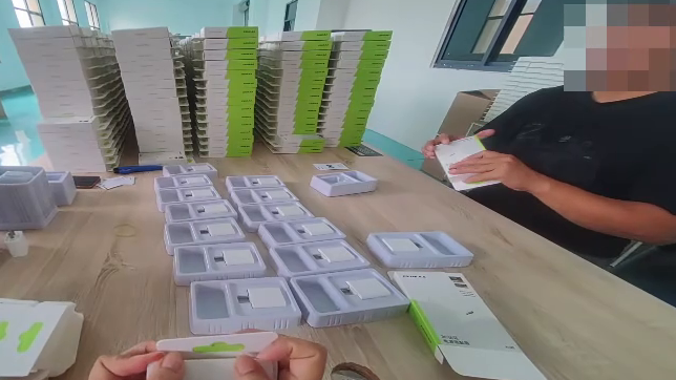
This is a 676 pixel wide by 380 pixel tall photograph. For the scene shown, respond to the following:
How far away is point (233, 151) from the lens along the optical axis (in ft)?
3.363

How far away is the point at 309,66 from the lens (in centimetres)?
106.5

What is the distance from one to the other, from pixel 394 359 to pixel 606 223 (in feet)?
2.044

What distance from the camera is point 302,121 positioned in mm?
1173

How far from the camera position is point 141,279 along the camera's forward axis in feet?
1.425

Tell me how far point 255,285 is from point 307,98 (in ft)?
2.899

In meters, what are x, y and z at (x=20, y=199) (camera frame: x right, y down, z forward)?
(-0.558, 0.019, 0.434)

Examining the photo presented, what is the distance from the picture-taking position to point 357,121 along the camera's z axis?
1.263m

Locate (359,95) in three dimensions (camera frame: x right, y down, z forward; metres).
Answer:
(0.053, -0.418, 1.201)

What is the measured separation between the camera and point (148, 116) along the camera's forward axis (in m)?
0.835

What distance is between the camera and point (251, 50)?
34.85 inches

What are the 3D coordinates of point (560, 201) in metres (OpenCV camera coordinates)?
(0.407, 0.034, 0.853)

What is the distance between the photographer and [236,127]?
964 millimetres

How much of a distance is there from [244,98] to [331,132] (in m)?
0.400

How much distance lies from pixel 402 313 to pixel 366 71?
97.6 centimetres

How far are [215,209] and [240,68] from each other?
1.815ft

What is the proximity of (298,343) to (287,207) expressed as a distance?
501 mm

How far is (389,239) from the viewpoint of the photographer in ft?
2.153
